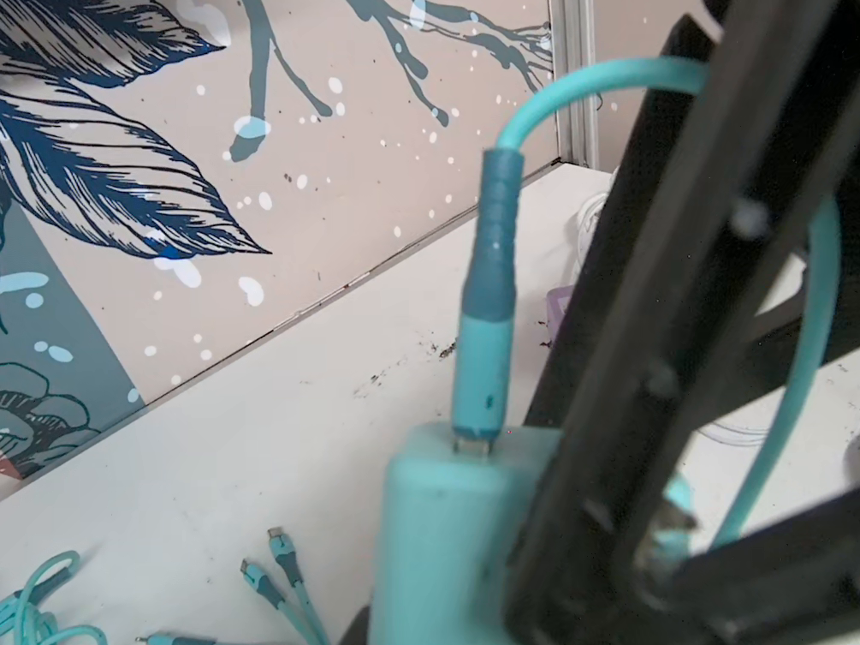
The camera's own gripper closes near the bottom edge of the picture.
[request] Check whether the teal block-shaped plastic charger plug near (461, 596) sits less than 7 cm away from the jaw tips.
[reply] Yep
